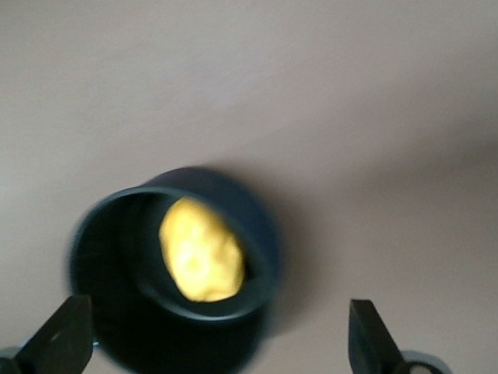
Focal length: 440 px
[request] Looking at this frame, should the TCP go left to align with the pot at (131, 326)? Write 1 for yes and 0 for no.
[reply] 1
[request] From the camera, how far is the pot at (131, 326)?
[reply] 378 mm
